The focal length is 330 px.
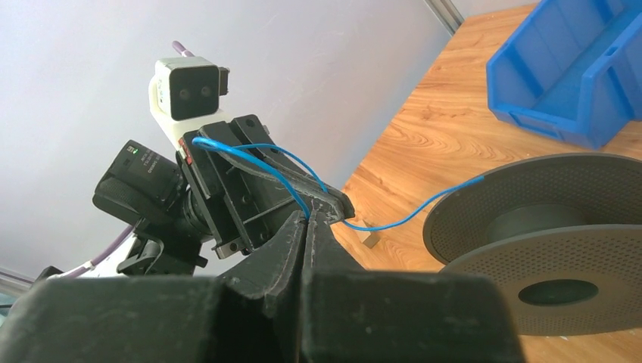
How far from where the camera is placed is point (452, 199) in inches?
10.99

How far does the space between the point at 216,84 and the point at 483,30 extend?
66.4 cm

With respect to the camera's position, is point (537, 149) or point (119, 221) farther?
point (119, 221)

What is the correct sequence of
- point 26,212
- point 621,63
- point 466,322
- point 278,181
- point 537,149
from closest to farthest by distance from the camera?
point 466,322 → point 278,181 → point 621,63 → point 537,149 → point 26,212

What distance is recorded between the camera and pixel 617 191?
0.243 m

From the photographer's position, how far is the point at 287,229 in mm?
116

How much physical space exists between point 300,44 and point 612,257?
25.19 inches

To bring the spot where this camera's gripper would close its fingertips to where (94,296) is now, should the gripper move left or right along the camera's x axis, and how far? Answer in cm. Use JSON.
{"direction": "left", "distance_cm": 1.7}

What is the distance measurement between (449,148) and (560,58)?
20.5 cm

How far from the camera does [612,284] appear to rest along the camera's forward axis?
0.237m

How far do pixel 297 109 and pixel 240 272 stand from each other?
68.4 centimetres

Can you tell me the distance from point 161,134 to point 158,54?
6.01 inches

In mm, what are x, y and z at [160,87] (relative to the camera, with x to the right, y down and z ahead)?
(-119, -70, 244)

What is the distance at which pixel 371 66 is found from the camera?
30.14 inches

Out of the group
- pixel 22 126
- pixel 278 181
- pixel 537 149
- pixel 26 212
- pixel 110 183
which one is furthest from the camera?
pixel 26 212

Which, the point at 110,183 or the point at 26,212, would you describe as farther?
the point at 26,212

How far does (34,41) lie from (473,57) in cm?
81.8

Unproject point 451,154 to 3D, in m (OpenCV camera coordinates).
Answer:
(0.238, -0.044, 0.575)

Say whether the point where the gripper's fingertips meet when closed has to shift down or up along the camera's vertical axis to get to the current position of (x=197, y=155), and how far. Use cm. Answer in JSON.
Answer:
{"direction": "up", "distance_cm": 3.5}

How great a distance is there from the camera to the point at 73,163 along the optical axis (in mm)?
622

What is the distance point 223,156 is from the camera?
0.226 meters

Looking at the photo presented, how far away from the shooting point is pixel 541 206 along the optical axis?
10.55 inches

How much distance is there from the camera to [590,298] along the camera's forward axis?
0.853 feet

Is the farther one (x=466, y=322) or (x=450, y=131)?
(x=450, y=131)

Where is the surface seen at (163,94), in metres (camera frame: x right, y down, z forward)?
(-0.117, -0.065, 0.244)

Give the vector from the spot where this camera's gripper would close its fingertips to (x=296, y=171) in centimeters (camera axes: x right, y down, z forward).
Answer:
(-0.9, -2.4, 7.4)

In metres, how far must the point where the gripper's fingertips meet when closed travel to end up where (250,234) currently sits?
0.093
